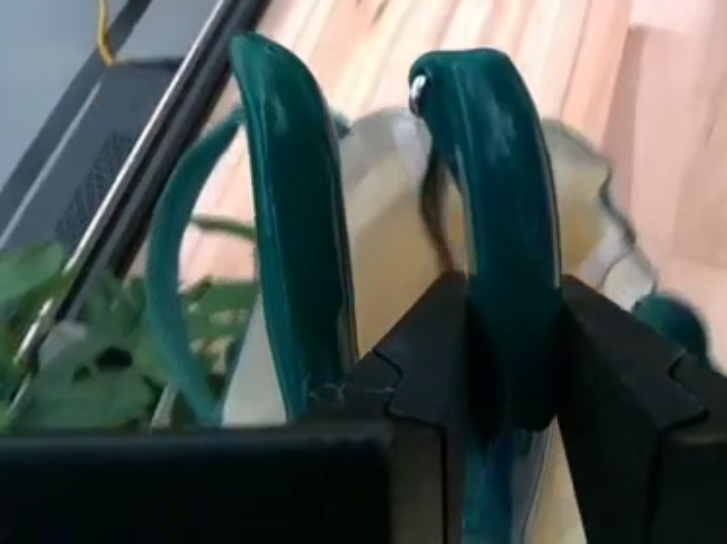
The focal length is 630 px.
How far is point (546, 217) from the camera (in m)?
0.090
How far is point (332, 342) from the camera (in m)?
0.101
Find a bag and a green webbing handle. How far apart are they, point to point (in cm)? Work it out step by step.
Bag: pixel (533, 219), depth ≈ 8.9 cm
Green webbing handle: pixel (472, 102), depth ≈ 9.0 cm
Difference in the image plane ≈ 1.9 cm
Depth difference = 9.0 − 8.9 = 0.1 cm
Distance = √(difference in the image plane² + depth difference²) = √(1.9² + 0.1²) = 1.9 cm
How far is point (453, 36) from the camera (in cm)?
41.8
